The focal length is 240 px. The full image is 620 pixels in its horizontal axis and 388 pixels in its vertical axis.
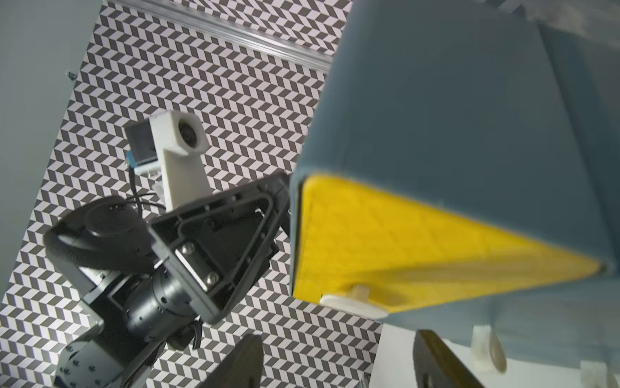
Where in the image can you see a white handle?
(355,302)

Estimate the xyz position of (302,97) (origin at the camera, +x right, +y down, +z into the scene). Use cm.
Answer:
(-2.1, -24.7, 65.4)

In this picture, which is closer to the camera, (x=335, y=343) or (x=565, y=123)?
(x=565, y=123)

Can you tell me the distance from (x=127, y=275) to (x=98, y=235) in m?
0.039

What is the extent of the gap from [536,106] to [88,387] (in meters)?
0.362

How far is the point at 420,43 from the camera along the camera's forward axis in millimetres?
67

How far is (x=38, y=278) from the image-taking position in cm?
58.7

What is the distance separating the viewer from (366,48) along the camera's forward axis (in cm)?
6.3

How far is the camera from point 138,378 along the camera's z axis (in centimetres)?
23.4

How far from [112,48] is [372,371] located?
1026 mm

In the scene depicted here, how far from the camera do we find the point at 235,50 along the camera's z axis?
25.51 inches

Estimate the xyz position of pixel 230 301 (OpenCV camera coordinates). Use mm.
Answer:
(-47, 59, 137)

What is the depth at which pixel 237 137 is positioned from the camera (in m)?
0.647

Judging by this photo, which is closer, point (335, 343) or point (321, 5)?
point (321, 5)

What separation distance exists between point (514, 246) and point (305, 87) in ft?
2.188

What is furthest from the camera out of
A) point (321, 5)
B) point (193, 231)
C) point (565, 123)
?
point (321, 5)

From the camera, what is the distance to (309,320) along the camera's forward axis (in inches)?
24.77

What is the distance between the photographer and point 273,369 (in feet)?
2.036
